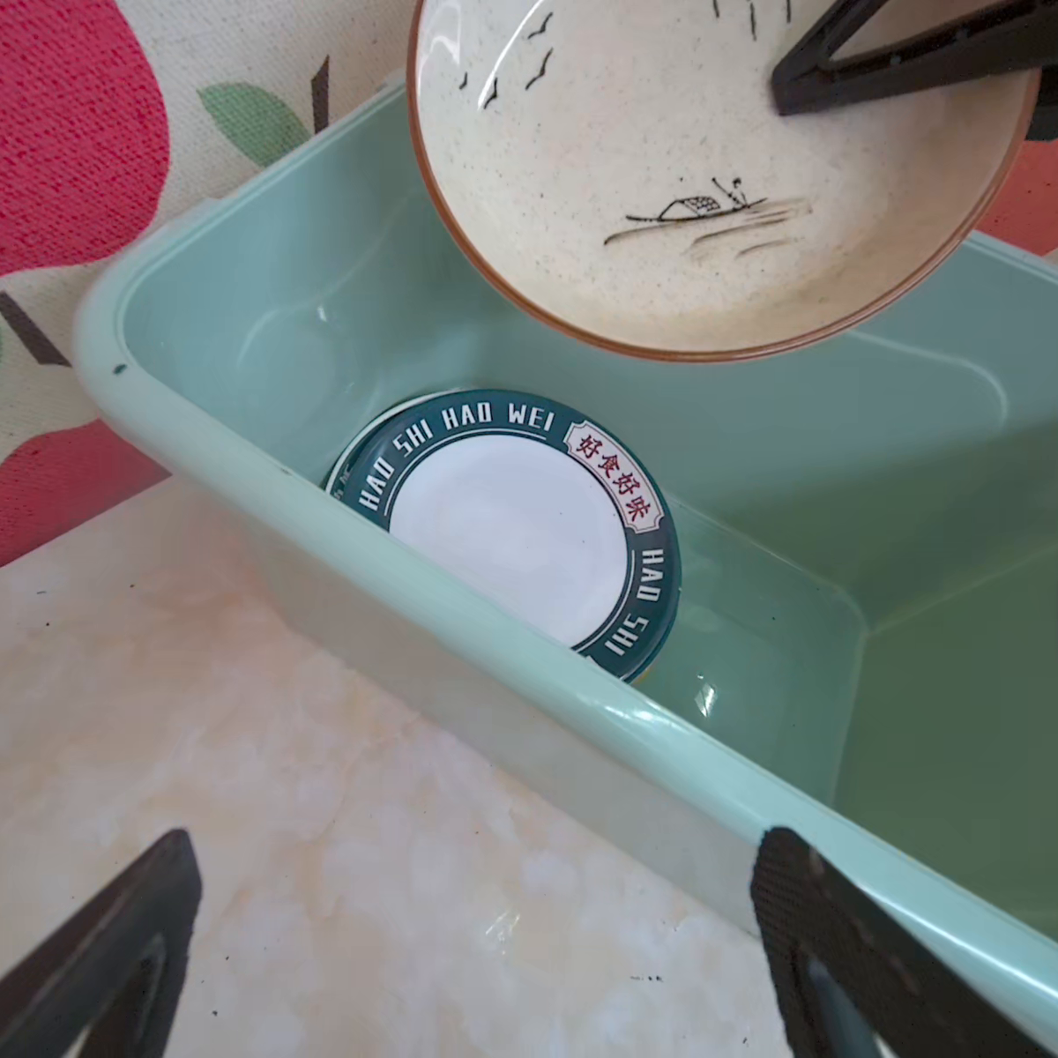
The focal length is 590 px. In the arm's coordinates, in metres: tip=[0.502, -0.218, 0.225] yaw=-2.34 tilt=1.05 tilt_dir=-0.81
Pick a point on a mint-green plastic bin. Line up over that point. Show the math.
Mint-green plastic bin: at (994, 666)
Spot straight below the gripper: (441, 912)
Gap right in the picture ≈ 0.245 m
Gap up in the picture ≈ 0.084 m
Picture right, in the arm's axes = (cos(yaw), sin(yaw)) = (cos(-2.34), sin(-2.34)) = (-0.696, -0.718)
Picture up, in the arm's axes = (-sin(yaw), cos(yaw)) = (0.718, -0.696)
Move = gap right * picture right + gap up * picture up = 0.245 * (-0.696, -0.718) + 0.084 * (0.718, -0.696) = (-0.110, -0.234) m
New position = tip + move = (0.502, -0.218) + (-0.110, -0.234) = (0.392, -0.452) m
Length of the move = sqrt((-0.110)^2 + (-0.234)^2) = 0.259 m
Already lined up (within 0.02 m)? 0.259 >= 0.02, so no
